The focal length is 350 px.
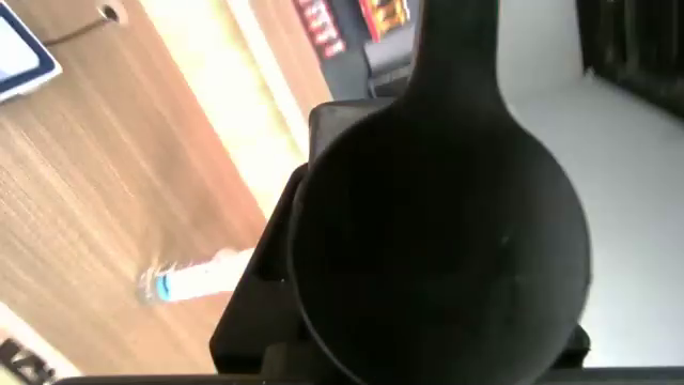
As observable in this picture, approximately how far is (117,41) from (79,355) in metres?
0.437

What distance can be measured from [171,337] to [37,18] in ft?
1.541

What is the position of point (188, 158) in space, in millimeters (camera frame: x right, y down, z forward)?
(-264, -55, 603)

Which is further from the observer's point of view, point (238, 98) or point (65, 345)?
point (238, 98)

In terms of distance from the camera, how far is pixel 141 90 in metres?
0.539

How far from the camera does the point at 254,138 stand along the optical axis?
25.20 inches

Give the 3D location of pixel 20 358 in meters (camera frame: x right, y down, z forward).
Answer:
(-0.347, 0.183, 0.374)

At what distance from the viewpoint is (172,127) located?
582mm

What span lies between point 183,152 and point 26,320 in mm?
309

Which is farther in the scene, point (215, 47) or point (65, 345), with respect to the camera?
point (215, 47)

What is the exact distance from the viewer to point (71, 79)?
0.443 meters

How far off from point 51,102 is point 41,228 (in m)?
0.153

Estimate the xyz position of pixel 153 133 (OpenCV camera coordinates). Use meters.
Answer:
(-0.295, -0.090, 0.544)

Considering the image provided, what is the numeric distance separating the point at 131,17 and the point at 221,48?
0.474 feet

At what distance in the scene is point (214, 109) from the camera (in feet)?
2.059

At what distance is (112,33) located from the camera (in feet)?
1.678

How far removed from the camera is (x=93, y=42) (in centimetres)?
48.1

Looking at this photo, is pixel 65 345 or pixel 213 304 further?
pixel 213 304

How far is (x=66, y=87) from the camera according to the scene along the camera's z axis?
43.6 cm

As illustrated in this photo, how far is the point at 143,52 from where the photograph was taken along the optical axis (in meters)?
0.556
